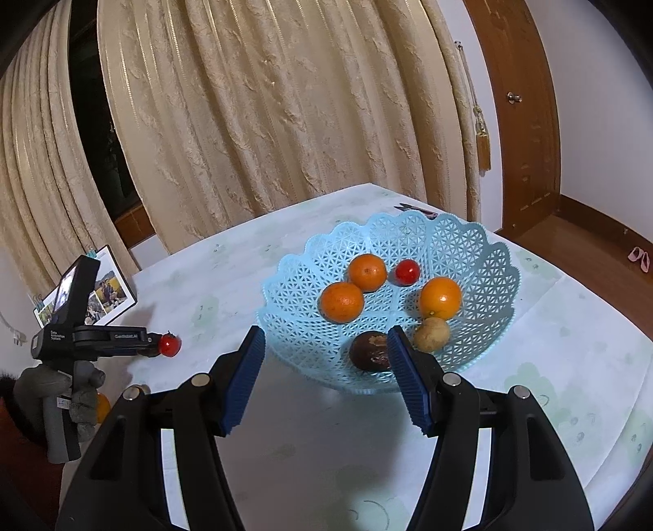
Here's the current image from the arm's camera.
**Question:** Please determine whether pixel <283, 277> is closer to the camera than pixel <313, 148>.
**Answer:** Yep.

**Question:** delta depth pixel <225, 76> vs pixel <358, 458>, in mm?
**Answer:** Approximately 361 mm.

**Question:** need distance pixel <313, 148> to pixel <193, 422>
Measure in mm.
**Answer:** Approximately 720 mm.

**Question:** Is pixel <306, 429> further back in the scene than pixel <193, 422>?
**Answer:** Yep.

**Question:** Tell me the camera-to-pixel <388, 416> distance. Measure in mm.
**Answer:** Approximately 144 mm.

